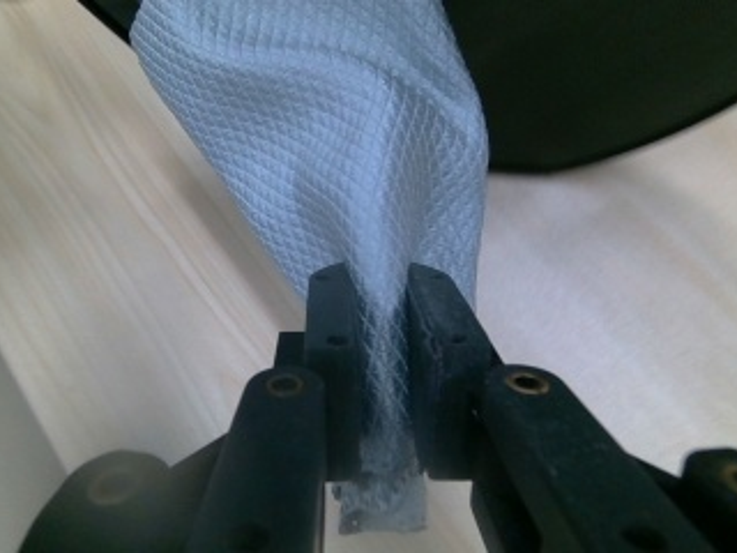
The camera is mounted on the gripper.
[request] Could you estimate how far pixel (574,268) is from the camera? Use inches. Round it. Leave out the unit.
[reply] 7
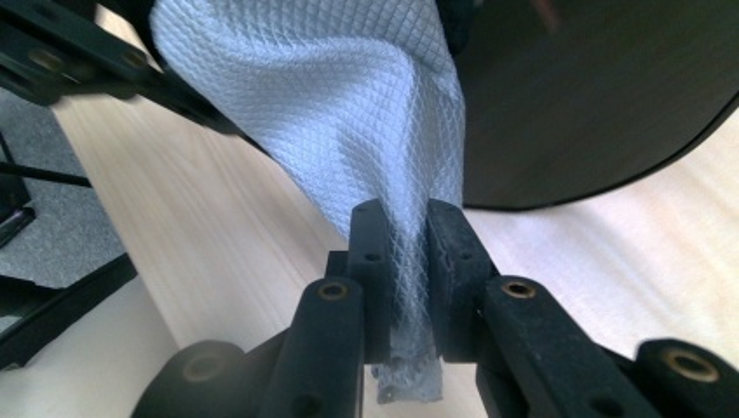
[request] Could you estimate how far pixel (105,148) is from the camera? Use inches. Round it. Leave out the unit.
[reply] 11
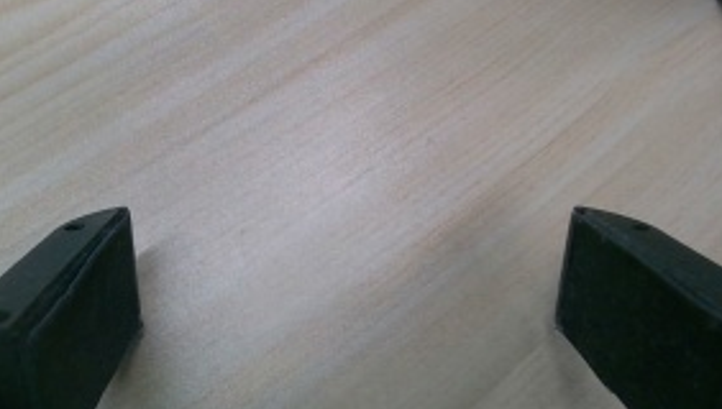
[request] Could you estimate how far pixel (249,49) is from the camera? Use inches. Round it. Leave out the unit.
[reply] 5
